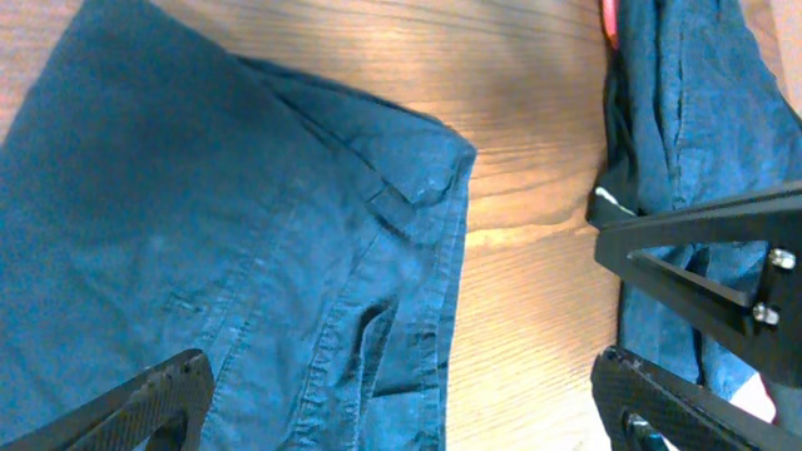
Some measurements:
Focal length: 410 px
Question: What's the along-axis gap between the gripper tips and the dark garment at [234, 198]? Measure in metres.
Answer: 0.168 m from the fingertips.

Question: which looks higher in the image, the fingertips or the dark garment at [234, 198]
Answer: In the image, the dark garment at [234, 198] appears higher than the fingertips.

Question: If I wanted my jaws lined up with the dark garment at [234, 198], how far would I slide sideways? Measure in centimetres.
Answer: 10.7 cm to the left.

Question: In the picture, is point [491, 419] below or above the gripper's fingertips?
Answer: Point [491, 419] appears below the gripper's fingertips in the picture.

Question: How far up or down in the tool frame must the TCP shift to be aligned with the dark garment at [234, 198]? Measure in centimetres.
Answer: Shift 2.5 cm down.

